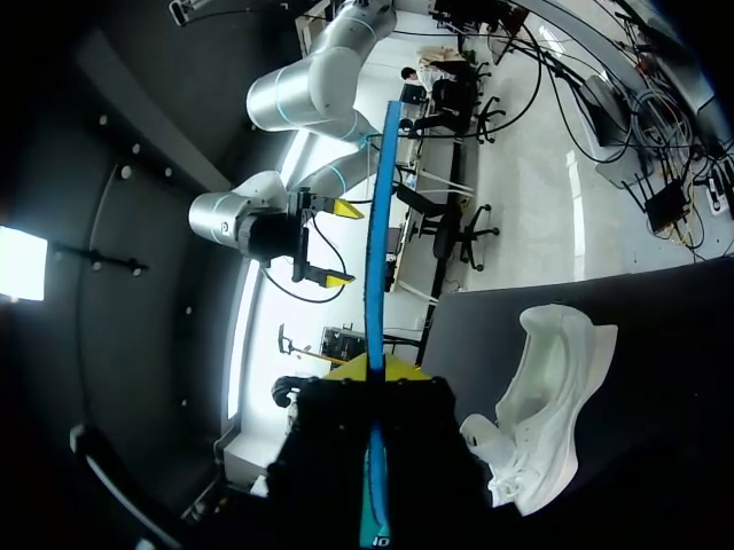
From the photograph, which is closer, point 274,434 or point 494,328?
point 494,328

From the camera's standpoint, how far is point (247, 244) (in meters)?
0.287

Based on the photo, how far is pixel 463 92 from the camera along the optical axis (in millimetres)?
2203

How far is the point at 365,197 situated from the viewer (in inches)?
133.47

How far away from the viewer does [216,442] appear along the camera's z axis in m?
2.519

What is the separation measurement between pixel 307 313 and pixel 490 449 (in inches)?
130.41

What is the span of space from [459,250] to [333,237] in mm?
1736

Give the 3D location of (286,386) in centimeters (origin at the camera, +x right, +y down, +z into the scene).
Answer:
(-98.3, 134.2, 241.4)

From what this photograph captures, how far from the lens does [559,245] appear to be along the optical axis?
1.112 m

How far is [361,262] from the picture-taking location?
3.336m

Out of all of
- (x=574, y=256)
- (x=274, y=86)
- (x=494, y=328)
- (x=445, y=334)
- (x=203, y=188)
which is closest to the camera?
(x=274, y=86)

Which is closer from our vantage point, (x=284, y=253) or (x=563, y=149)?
(x=284, y=253)

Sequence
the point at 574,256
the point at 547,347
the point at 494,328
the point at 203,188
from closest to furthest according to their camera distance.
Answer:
the point at 547,347 → the point at 494,328 → the point at 574,256 → the point at 203,188

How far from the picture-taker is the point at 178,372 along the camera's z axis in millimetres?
2469

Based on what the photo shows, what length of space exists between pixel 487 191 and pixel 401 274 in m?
1.558

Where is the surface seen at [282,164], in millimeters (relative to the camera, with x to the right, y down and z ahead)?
(-1273, -1501, 3053)

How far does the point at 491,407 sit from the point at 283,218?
1.582 feet

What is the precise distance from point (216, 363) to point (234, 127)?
143.57 inches

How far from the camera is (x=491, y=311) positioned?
0.481m

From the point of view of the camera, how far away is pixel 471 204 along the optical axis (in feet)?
9.024

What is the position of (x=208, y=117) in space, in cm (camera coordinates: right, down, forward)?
(-216.1, -200.9, 215.6)

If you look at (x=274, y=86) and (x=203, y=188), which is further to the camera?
(x=203, y=188)

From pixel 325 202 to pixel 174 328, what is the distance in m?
3.579
